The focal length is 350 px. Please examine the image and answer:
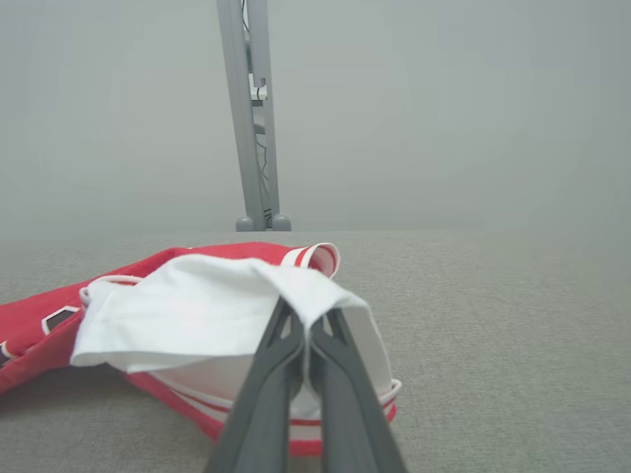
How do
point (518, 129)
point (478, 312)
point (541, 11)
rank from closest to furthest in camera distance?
point (478, 312) < point (541, 11) < point (518, 129)

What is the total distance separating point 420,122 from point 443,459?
541mm

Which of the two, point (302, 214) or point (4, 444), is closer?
point (4, 444)

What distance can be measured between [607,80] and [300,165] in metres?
0.525

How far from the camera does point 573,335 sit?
28.6cm

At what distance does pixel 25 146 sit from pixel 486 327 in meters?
0.817

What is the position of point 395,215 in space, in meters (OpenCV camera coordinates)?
(0.163, -0.043, 0.720)

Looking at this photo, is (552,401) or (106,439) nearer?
(106,439)

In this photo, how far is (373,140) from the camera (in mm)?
639

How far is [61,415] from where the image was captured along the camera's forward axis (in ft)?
0.707

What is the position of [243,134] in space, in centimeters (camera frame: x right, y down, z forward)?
(-13.1, -18.7, 63.6)

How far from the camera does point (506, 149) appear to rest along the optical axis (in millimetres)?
638

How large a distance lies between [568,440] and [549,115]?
56.5cm

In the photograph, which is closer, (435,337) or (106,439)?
(106,439)

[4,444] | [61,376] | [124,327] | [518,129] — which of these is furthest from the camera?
[518,129]

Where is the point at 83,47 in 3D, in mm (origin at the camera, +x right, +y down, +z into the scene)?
(-382, -313, 549)

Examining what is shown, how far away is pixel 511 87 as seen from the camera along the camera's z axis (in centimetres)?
58.1

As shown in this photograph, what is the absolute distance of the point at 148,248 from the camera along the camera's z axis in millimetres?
400

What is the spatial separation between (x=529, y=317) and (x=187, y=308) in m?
0.295

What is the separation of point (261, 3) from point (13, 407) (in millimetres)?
578

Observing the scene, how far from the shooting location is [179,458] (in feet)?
0.648

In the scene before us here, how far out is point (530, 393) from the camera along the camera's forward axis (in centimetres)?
23.9

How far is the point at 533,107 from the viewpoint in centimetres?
59.6
